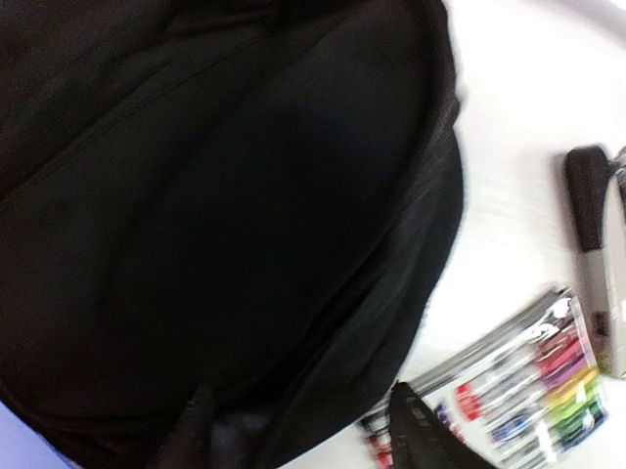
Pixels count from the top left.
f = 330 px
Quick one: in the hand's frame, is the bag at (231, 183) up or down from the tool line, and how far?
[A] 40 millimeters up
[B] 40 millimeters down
A
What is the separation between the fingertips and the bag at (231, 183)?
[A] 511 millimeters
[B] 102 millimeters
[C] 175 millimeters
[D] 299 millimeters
B
